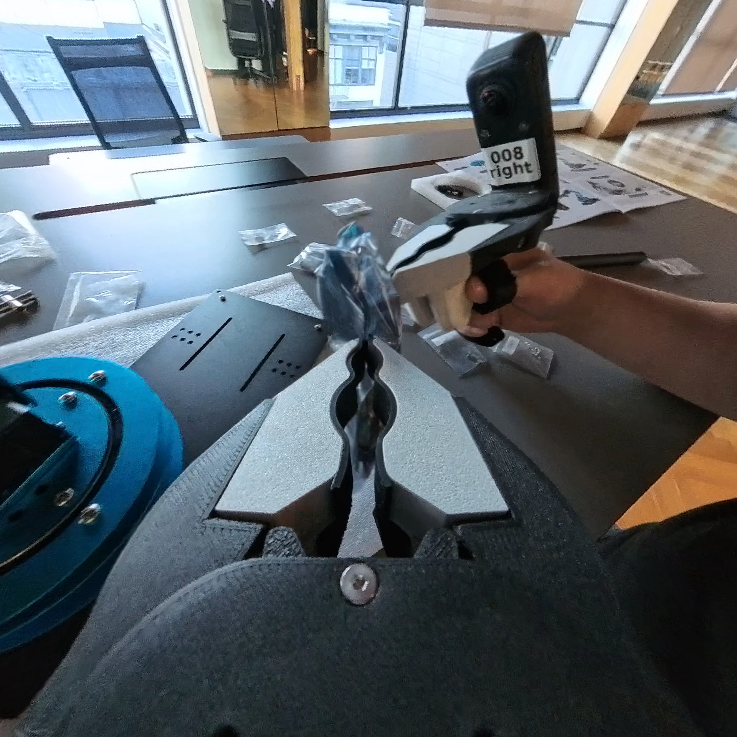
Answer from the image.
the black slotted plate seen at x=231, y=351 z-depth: 26.4 cm
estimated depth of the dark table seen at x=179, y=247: 36.8 cm
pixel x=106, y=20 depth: 215.4 cm
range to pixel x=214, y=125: 242.9 cm
